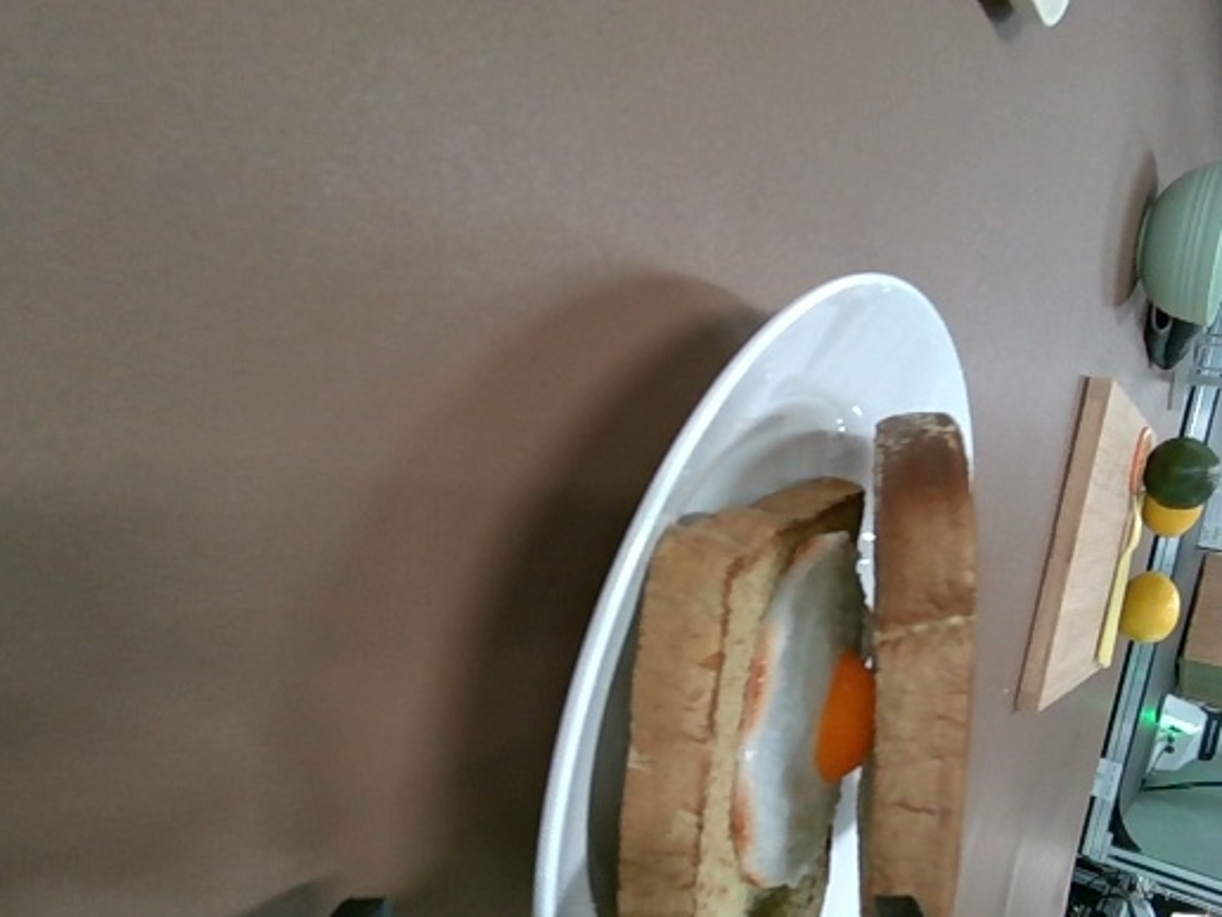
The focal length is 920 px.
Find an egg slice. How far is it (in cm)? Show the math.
Location: (785, 799)
Endpoints: (771, 888), (822, 536)
Apparent size = √((822 − 771)² + (888 − 536)²) = 356 px
Actual size ≈ 8.1 cm
Depth = focal length × actual size / apparent size = 920 × 8.1 / 356 = 20.9 cm
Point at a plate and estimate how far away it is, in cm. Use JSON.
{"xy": [858, 354], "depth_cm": 23.3}
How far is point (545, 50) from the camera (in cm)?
15.6
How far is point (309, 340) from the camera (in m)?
0.130
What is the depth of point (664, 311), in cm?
19.8
